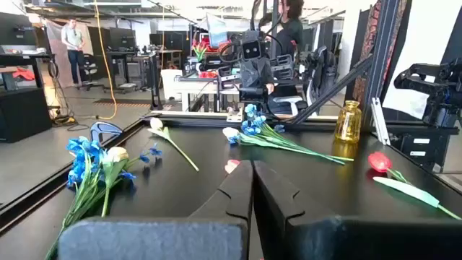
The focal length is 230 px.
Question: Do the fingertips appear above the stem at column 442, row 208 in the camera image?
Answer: yes

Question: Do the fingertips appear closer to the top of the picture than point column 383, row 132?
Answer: no

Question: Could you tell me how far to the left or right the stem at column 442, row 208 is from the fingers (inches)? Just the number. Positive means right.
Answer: +12.9

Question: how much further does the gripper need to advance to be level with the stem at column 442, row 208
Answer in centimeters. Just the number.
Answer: 21.4

